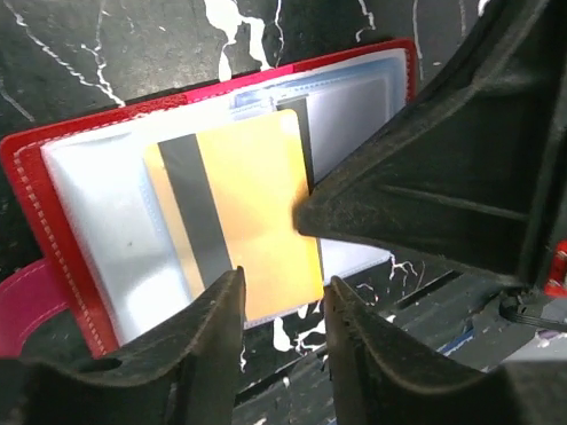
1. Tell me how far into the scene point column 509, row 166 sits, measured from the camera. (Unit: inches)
approximately 5.4 in
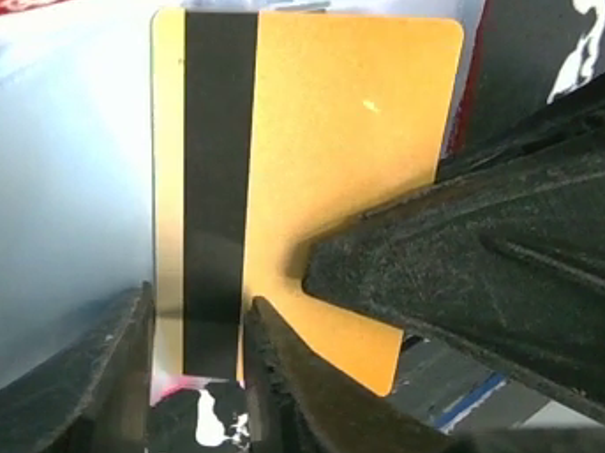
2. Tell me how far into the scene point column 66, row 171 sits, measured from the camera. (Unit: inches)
approximately 4.6 in
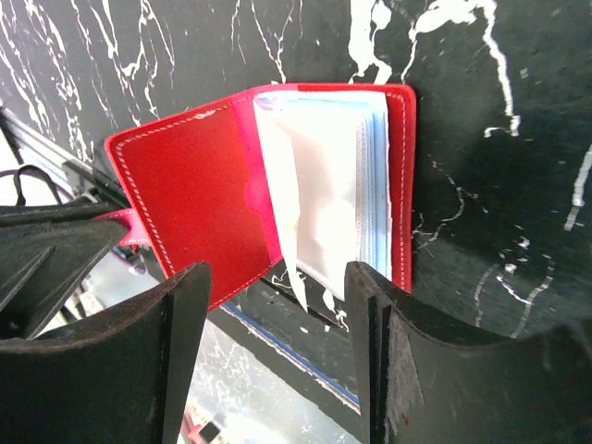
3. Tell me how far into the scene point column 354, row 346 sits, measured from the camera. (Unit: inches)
approximately 5.1 in
